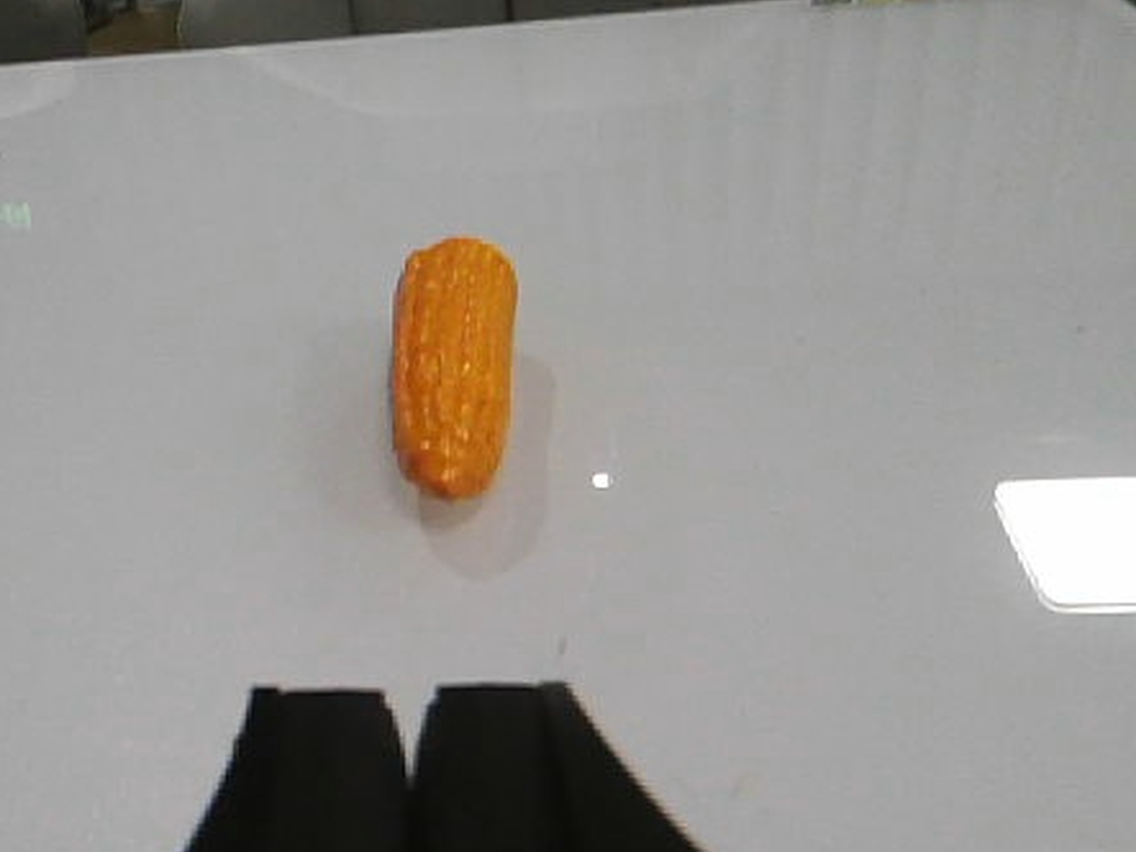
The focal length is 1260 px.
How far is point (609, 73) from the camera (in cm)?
75.4
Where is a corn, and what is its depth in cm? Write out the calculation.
Position in the image: (460, 288)
Opposite edges: (394, 365), (511, 372)
Span in pixels = sqrt((511 - 394)^2 + (372 - 365)^2) = 117 px
True span: about 4.0 cm
Distance from the camera = focal length * true span / span in pixels = 1260 * 4.0 / 117 = 43.1 cm
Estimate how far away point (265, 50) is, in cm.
85.7
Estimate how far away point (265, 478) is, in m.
0.437
